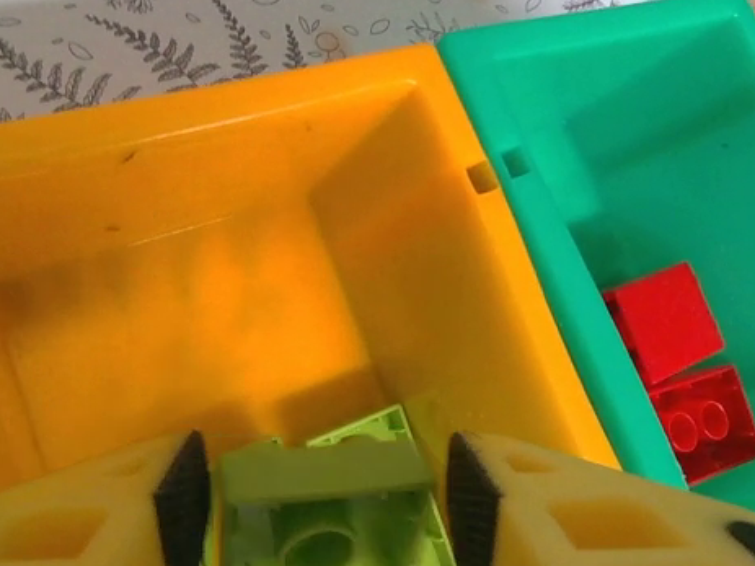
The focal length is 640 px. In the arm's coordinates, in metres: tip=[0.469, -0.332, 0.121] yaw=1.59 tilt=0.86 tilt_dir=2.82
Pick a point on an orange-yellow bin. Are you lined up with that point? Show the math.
Orange-yellow bin: at (286, 253)
Going straight down, the gripper lands at: (205, 459)
Error right in the image ~ 0.023 m
Error up in the image ~ 0.062 m
Image right, in the arm's axes = (cos(yaw), sin(yaw)) = (cos(1.59), sin(1.59)) = (-0.019, 1.000)
Image up, in the arm's axes = (-sin(yaw), cos(yaw)) = (-1.000, -0.019)
Move = error right * image right + error up * image up = 0.023 * (-0.019, 1.000) + 0.062 * (-1.000, -0.019) = (-0.062, 0.022) m
Target = tip + move = (0.469, -0.332) + (-0.062, 0.022) = (0.407, -0.310) m
Length of the move = sqrt((-0.062)**2 + 0.022**2) = 0.066 m
Lined up (within 0.02 m)? 0.066 >= 0.02, so no
